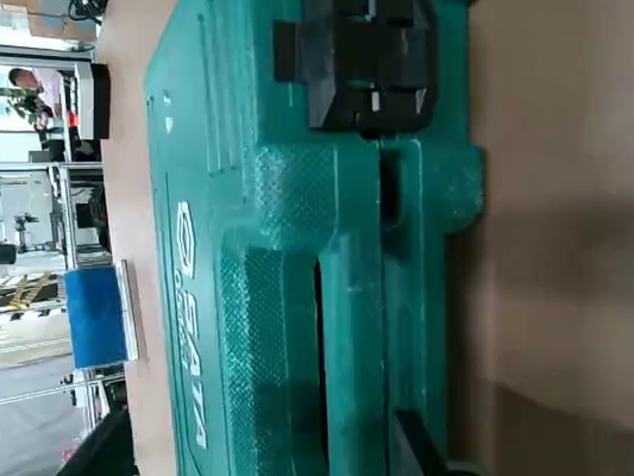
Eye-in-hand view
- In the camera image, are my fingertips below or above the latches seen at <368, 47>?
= below
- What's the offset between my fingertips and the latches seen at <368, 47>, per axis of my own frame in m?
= right: 0.032, then up: 0.118, then back: 0.002
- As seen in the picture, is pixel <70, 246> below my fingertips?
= no
